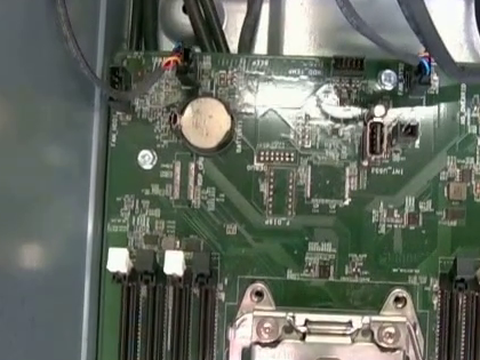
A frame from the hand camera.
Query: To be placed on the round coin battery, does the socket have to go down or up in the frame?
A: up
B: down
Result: A
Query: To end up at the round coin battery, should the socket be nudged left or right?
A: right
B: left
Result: B
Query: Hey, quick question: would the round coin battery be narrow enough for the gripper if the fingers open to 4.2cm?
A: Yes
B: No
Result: A
